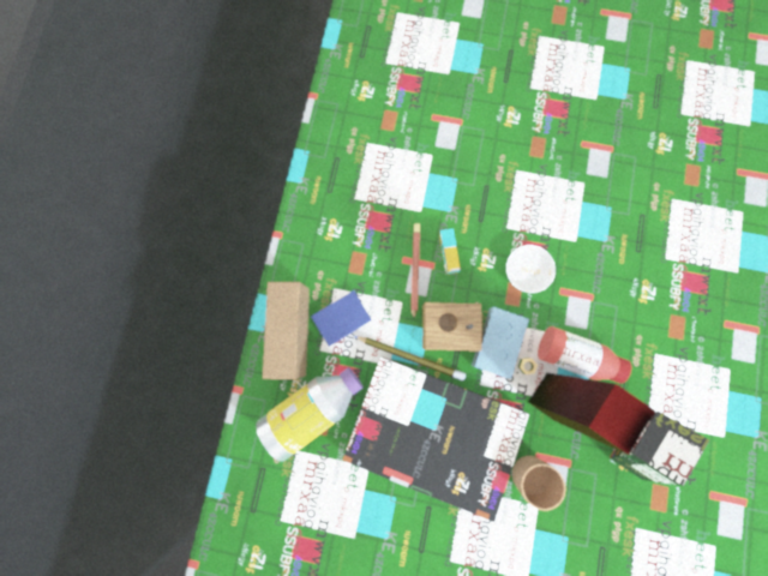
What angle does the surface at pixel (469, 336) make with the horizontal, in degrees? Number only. 1
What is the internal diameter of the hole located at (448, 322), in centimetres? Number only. 2.4
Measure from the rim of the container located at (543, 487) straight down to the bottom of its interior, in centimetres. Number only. 3.6
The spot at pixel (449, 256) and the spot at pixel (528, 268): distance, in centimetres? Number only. 10.7
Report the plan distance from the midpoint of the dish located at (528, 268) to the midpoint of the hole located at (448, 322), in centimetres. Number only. 13.1
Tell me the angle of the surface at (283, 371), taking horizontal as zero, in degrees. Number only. 0
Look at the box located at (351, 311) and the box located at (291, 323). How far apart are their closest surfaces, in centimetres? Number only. 0.5
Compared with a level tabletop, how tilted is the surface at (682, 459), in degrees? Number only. 26
